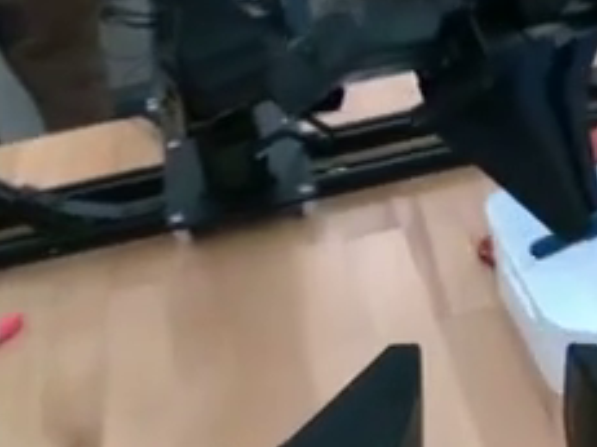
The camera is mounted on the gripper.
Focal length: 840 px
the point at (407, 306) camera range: 0.618 m
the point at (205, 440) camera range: 0.561 m
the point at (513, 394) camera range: 0.540 m
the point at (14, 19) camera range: 1.418 m
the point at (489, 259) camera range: 0.632 m
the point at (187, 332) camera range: 0.640 m
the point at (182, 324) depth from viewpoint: 0.648 m
